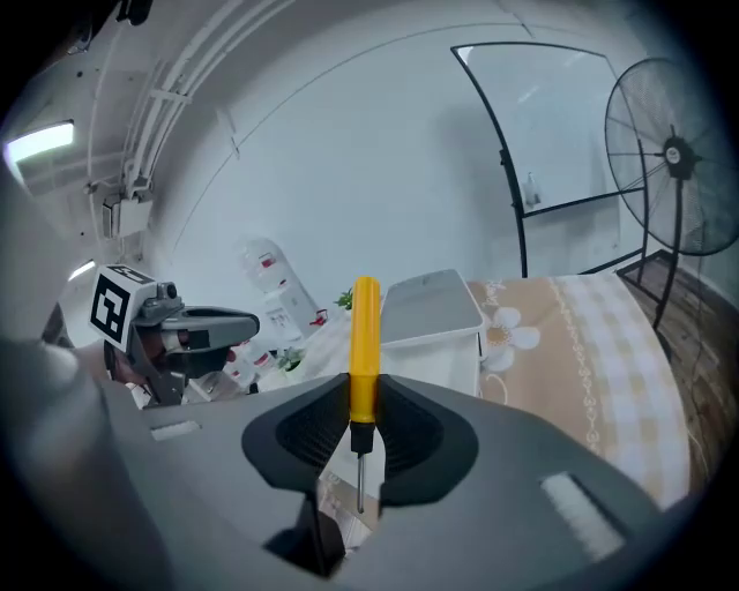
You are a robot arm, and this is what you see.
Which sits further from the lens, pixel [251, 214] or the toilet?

Toilet not found

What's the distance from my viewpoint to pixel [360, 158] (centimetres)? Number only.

87.9

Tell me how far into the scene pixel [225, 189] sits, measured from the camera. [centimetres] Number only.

114.4

